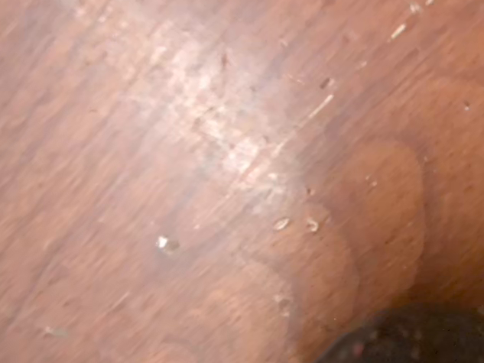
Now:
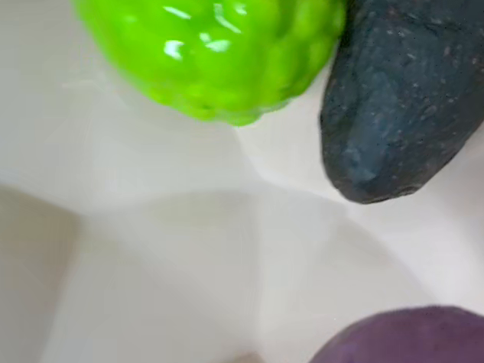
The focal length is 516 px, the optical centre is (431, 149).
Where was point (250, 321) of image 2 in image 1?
out of view
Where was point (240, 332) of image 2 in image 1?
out of view
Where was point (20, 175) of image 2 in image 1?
out of view
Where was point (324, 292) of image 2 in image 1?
out of view
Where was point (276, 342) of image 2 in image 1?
out of view
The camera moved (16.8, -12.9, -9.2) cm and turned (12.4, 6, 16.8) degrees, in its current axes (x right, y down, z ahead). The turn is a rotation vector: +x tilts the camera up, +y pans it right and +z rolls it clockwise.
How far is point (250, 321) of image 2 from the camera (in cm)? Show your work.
Match in image 1: out of view, so can't triangulate
Estimated depth ≈ 17.7 cm
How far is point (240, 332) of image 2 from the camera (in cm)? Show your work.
Match in image 1: out of view, so can't triangulate
Estimated depth ≈ 17.5 cm
